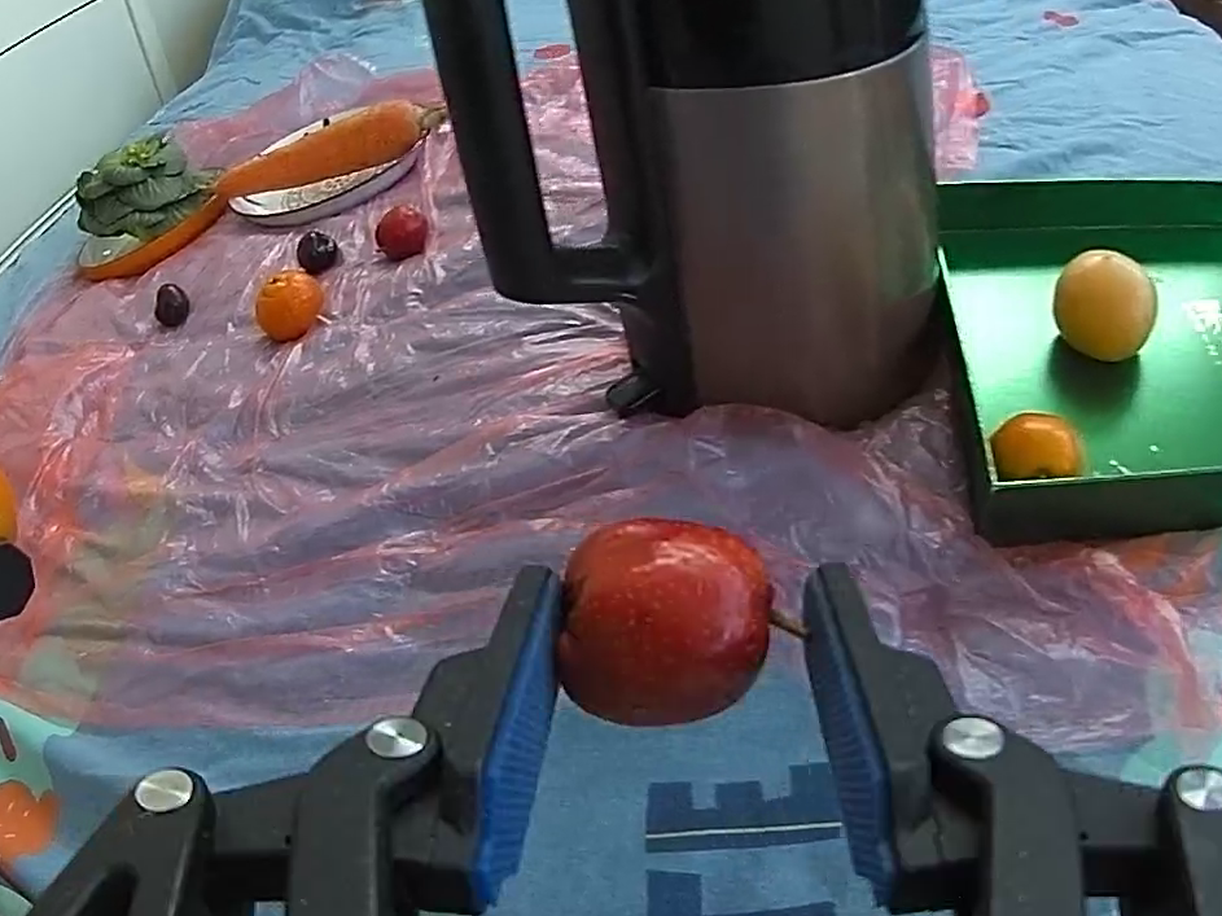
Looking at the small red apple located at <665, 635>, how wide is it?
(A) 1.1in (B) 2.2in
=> (A) 1.1in
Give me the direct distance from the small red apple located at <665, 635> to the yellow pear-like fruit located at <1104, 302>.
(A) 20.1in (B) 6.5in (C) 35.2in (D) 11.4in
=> (D) 11.4in
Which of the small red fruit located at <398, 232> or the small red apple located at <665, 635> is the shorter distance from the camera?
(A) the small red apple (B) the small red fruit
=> (A) the small red apple
